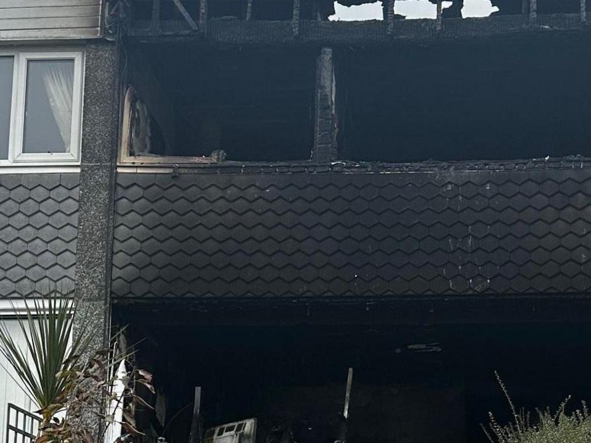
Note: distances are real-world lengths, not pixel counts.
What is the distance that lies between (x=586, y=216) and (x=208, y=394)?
5223mm

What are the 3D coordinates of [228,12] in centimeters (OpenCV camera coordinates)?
(-58, -181, 1228)

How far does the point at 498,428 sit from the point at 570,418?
0.59m

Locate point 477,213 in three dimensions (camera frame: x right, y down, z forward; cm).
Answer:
(148, -7, 1130)

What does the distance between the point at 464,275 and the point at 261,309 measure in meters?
1.75

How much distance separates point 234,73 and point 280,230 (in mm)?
2454

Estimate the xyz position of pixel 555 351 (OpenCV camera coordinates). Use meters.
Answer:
(2.68, 1.34, 14.21)

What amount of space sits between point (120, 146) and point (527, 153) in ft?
17.9

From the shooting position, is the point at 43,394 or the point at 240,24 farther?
the point at 240,24

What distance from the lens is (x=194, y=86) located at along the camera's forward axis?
45.6 ft

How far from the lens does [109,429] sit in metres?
11.4

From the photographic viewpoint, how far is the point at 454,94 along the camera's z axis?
45.9ft

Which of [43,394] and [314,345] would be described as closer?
[43,394]

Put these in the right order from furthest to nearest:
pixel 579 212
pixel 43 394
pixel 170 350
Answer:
pixel 170 350
pixel 579 212
pixel 43 394

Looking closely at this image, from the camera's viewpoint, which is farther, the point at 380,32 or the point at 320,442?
the point at 320,442

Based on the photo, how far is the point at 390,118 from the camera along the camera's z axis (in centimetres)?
1475

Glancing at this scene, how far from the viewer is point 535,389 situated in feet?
51.1

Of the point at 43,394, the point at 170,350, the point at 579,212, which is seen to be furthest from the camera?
the point at 170,350

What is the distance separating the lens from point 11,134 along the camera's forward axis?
1201 centimetres

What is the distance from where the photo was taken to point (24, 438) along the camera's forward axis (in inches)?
424

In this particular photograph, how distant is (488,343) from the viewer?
1395 centimetres

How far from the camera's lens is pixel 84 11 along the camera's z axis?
12044mm

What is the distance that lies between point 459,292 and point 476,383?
16.2 ft
